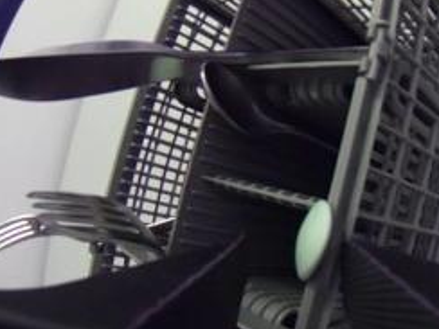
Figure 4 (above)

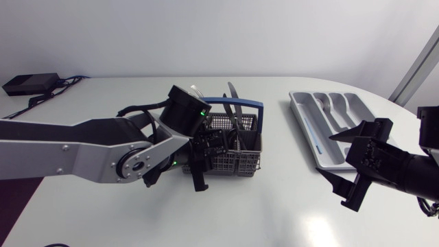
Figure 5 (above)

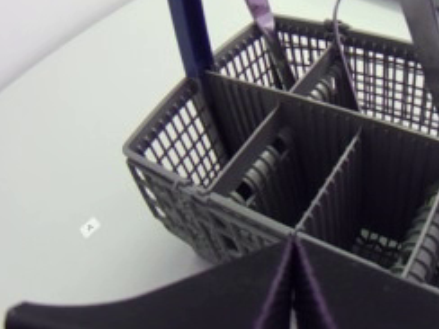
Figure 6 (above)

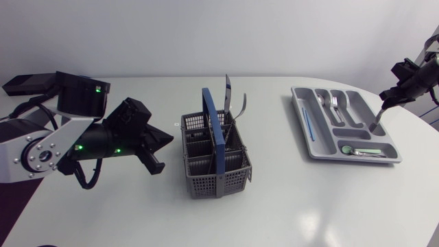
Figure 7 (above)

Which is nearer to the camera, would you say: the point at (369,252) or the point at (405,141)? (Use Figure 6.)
The point at (405,141) is in front.
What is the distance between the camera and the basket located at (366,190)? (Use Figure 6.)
0.226 meters, roughly.
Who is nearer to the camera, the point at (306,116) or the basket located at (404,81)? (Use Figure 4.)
That's the basket located at (404,81).
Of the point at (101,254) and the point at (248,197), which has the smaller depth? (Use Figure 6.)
The point at (248,197) is nearer.
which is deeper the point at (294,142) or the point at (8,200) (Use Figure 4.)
Looks like the point at (8,200).
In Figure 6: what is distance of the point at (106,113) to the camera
Close to 0.459 meters.
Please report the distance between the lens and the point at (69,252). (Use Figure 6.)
Roughly 0.342 meters.
